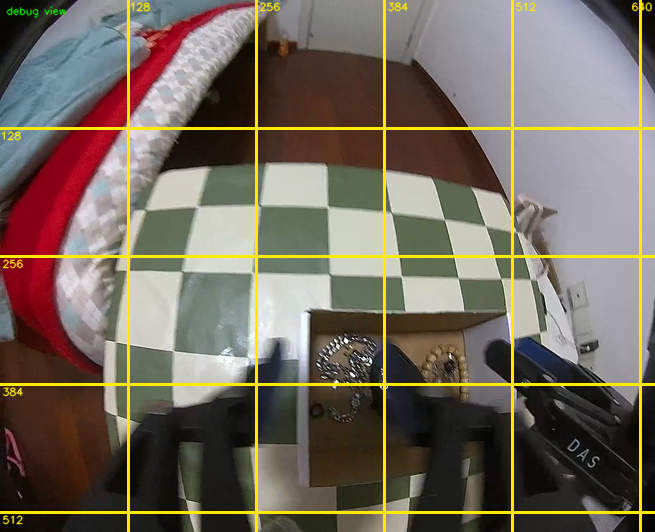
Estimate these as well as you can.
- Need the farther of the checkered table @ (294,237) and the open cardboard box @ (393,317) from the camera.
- I'd go with the checkered table.
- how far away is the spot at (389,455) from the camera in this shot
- Depth: 16.6cm.
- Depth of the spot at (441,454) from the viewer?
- Depth: 5.1cm.
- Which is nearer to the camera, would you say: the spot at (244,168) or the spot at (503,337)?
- Looks like the spot at (503,337).
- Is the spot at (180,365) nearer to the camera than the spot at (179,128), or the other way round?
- Going with the spot at (180,365).
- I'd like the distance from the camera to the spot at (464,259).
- I'd estimate 27.0cm.
